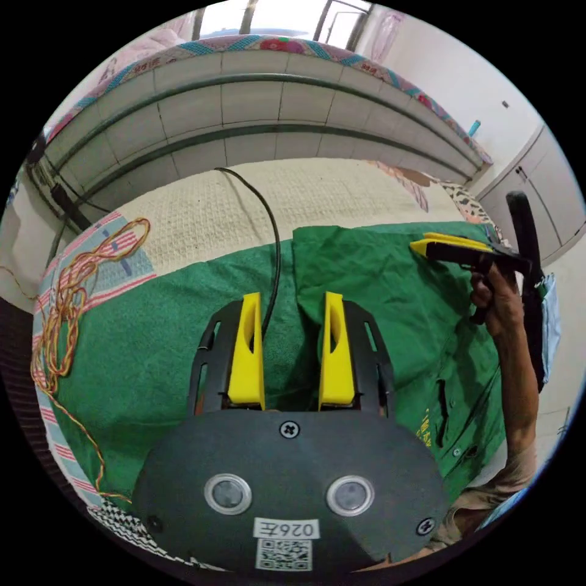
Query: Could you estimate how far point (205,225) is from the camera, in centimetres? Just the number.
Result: 23
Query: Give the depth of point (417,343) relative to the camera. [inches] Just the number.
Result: 7
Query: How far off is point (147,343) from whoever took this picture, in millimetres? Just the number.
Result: 157
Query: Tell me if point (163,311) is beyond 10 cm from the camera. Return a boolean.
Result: True
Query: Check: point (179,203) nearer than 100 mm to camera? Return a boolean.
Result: False
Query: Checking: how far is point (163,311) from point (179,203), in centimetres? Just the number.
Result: 20
